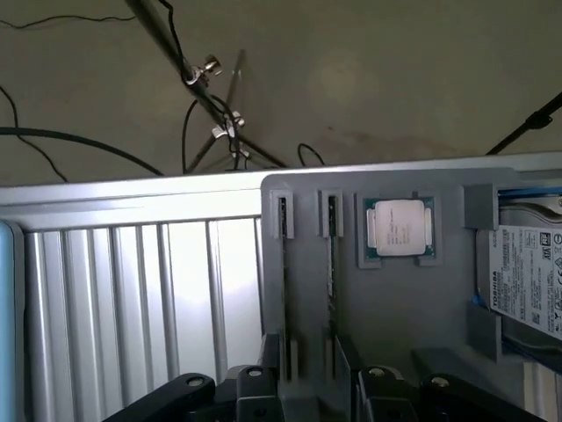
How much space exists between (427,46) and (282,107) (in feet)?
1.768

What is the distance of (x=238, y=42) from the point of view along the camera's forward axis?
1151mm

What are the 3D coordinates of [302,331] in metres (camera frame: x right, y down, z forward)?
(0.018, 0.092, 0.273)

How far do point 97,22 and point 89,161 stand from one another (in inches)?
18.51

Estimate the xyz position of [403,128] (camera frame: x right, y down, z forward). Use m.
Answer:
(0.415, -0.291, 1.161)

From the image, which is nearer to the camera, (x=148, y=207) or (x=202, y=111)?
(x=148, y=207)

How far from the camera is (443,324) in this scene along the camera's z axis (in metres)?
0.276

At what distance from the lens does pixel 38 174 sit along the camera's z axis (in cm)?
113.6

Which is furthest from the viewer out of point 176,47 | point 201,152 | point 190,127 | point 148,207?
point 190,127

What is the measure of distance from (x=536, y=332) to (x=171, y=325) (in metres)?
0.258

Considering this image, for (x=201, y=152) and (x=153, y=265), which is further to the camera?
(x=201, y=152)

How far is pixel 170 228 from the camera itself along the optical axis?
11.18 inches

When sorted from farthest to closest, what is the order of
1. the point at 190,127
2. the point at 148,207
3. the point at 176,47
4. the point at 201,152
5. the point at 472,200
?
the point at 190,127, the point at 201,152, the point at 176,47, the point at 148,207, the point at 472,200

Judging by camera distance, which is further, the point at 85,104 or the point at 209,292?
the point at 85,104

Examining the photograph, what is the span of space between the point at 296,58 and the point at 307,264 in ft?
3.441

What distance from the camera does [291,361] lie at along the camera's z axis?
25.4 centimetres

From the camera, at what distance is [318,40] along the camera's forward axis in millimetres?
1158

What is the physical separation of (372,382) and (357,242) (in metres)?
0.178

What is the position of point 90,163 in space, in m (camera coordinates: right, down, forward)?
(-0.632, -0.170, 1.140)

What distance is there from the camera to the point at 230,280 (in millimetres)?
285

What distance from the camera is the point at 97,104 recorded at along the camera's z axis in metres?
1.144

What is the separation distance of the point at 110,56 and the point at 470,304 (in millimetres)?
1284

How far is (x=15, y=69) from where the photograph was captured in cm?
114.9
